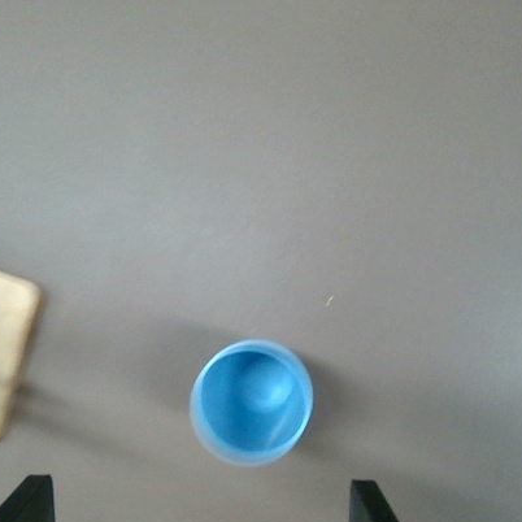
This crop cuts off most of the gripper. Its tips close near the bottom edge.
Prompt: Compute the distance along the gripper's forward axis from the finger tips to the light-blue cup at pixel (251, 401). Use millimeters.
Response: roughly 268 mm

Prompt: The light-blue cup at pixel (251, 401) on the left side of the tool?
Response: nope

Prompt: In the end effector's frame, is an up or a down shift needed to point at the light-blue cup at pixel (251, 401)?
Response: down

